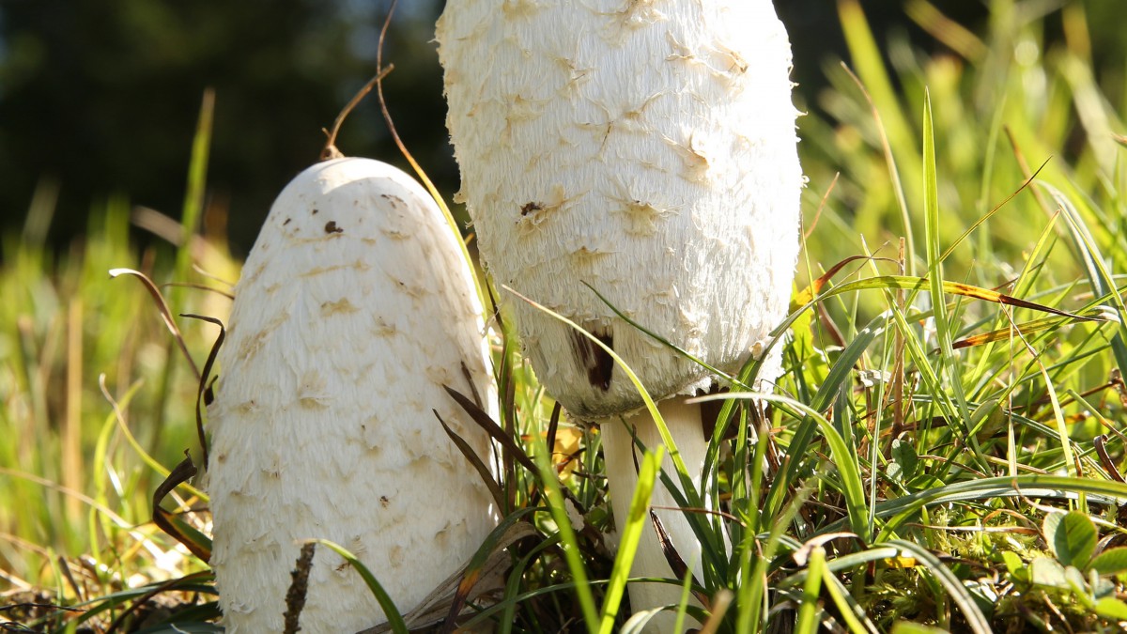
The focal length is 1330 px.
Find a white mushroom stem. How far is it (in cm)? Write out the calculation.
Pixel: (659, 498)
Opposite edges: (657, 405), (659, 630)
Span in the image = √((659 − 657)² + (630 − 405)²) = 225 px
Real span ≈ 4.2 cm
Depth = focal length × real span ÷ span in the image = 1330 × 4.2 ÷ 225 = 24.8 cm
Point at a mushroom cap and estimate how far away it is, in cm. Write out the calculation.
Pixel: (346, 402)
Opposite edges: (326, 632), (373, 162)
Span in the image = √((373 − 326)² + (632 − 162)²) = 472 px
Real span ≈ 9.1 cm
Depth = focal length × real span ÷ span in the image = 1330 × 9.1 ÷ 472 = 25.6 cm
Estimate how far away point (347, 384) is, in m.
0.255
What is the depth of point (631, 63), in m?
0.230
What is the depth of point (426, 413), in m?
0.259
